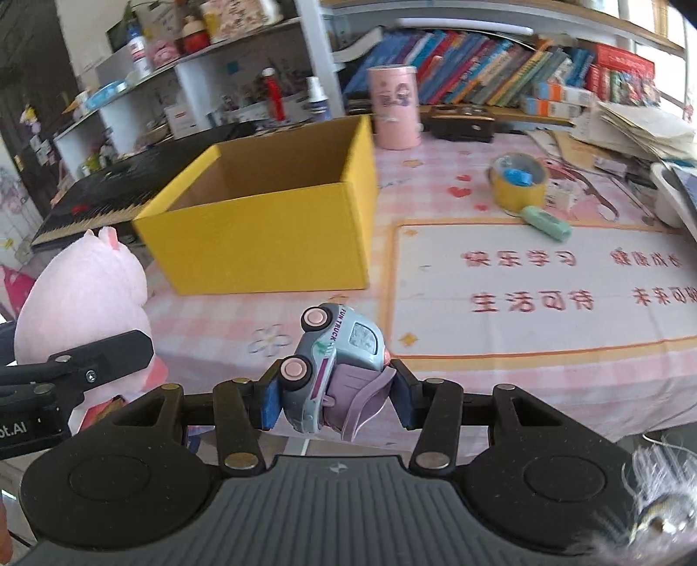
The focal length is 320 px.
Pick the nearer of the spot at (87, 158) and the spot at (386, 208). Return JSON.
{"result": "spot at (386, 208)"}
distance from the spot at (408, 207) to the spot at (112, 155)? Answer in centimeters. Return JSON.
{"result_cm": 116.0}
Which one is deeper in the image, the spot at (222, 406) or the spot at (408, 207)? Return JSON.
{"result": "spot at (408, 207)"}
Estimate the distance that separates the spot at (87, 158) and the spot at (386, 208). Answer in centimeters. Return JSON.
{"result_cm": 138.8}
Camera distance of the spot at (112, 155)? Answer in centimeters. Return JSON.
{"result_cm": 94.9}
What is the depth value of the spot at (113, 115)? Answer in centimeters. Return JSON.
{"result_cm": 81.8}
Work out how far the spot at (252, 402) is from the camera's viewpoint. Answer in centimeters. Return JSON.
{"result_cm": 9.3}
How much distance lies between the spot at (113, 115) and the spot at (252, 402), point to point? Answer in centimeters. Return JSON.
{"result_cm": 122.8}
